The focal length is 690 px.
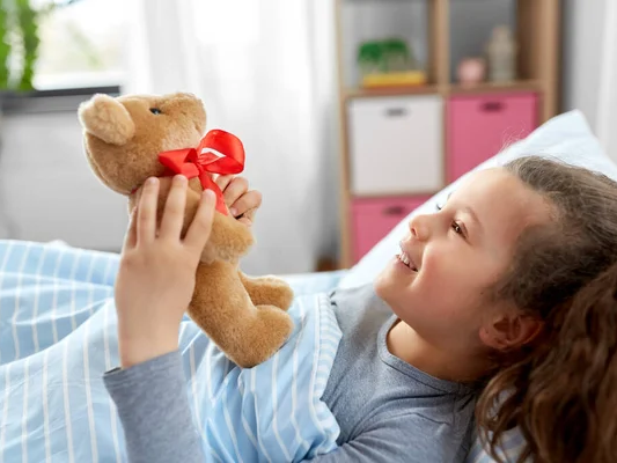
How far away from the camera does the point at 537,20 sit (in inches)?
93.2

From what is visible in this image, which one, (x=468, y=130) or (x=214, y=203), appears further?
(x=468, y=130)

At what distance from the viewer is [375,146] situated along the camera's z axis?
232 cm

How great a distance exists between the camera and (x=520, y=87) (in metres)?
2.30

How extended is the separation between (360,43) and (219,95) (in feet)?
2.01

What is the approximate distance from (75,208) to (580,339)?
236 centimetres

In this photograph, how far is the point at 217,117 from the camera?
245cm

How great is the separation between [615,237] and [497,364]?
0.20m

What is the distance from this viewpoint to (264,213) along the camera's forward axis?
8.37ft

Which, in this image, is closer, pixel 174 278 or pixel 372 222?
pixel 174 278

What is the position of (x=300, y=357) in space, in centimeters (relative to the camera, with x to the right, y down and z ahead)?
(-1, 16, 85)

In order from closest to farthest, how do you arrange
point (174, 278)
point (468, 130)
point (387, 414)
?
point (174, 278)
point (387, 414)
point (468, 130)

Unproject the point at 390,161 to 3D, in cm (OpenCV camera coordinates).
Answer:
(28, -24, 233)

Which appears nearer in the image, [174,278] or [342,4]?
[174,278]

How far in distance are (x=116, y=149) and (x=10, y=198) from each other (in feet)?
7.32

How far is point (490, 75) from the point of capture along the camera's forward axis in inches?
97.8

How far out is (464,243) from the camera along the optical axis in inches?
32.3

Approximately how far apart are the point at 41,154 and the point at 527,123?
1.81 m

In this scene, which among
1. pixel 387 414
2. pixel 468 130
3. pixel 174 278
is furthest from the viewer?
pixel 468 130

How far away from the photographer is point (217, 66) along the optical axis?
7.94 ft

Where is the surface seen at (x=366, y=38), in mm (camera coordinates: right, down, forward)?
(227, -757, 2714)

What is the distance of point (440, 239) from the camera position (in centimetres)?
84

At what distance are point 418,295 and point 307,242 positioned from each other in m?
1.76
